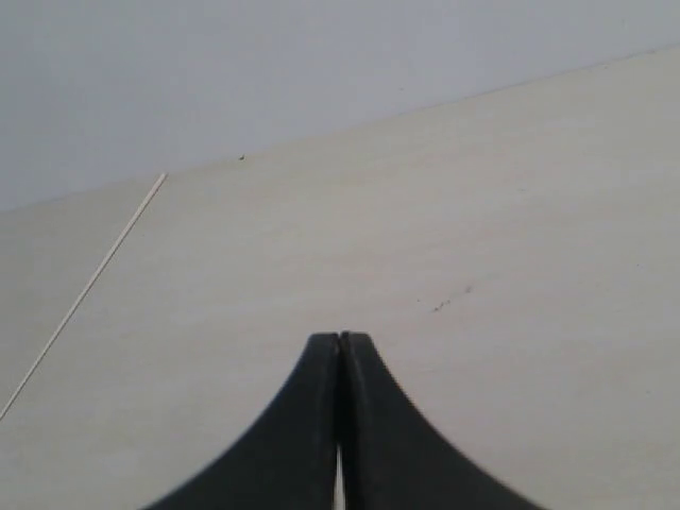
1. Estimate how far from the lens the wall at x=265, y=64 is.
Seen from the camera, the wall at x=265, y=64 lies at a depth of 25 inches.
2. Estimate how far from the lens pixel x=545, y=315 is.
Seen from the camera, pixel x=545, y=315 lies at a depth of 13 inches.
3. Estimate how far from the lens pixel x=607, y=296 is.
Seen from the camera, pixel x=607, y=296 lies at a depth of 13 inches.
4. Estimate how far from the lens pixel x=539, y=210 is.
Seen from the camera, pixel x=539, y=210 lies at a depth of 17 inches.
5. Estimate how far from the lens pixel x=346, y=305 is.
Seen from the camera, pixel x=346, y=305 lies at a depth of 16 inches.
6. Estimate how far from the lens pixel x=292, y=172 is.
Seen from the camera, pixel x=292, y=172 lies at a depth of 24 inches.
